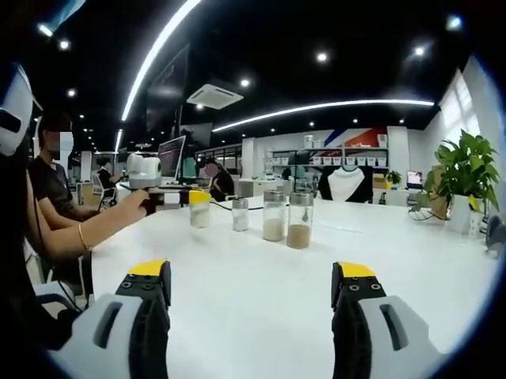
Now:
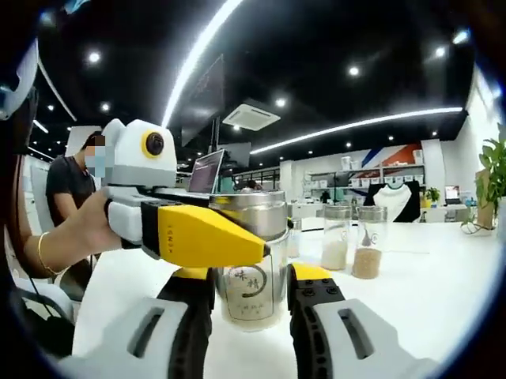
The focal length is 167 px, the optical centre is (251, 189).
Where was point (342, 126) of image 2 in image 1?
[306, 107]
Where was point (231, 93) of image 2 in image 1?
[196, 74]
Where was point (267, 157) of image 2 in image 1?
[229, 134]
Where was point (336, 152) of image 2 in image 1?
[299, 131]
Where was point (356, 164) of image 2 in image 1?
[318, 143]
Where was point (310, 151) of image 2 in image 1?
[272, 129]
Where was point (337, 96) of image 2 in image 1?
[303, 79]
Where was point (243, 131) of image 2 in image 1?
[205, 109]
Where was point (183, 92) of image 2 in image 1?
[148, 73]
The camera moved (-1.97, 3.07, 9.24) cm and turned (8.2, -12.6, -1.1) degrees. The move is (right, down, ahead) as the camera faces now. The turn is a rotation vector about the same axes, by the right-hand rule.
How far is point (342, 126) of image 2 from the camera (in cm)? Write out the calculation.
In image 1: (306, 107)
Lens distortion: too large to triangulate
Depth by eye ~ 332.7 cm
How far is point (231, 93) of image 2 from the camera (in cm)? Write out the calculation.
In image 1: (196, 74)
Lens distortion: too large to triangulate
Depth by eye ~ 274.9 cm
